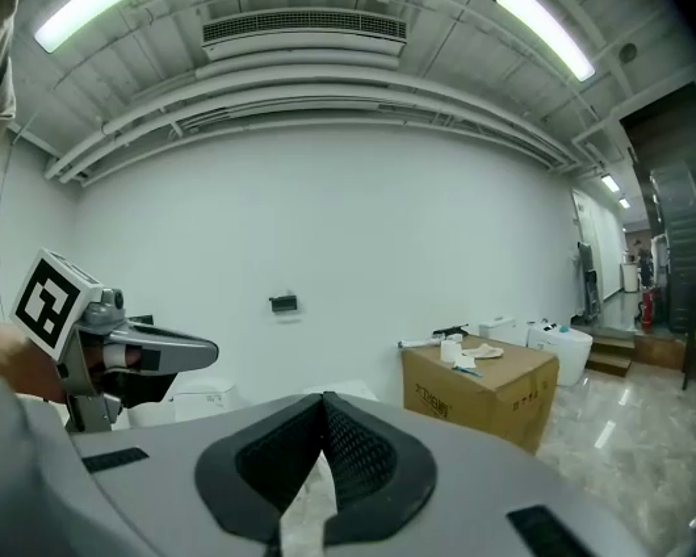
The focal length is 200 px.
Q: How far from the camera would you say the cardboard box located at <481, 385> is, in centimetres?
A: Somewhere near 68.1 cm.
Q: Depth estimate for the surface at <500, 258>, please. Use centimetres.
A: About 170.1 cm.
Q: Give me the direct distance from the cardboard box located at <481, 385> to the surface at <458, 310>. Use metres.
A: Looks like 0.949 m.
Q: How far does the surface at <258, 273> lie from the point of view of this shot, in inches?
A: About 49.3 in from the camera.
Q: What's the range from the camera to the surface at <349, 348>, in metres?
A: About 1.333 m from the camera.
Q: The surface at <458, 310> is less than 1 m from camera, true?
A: No.
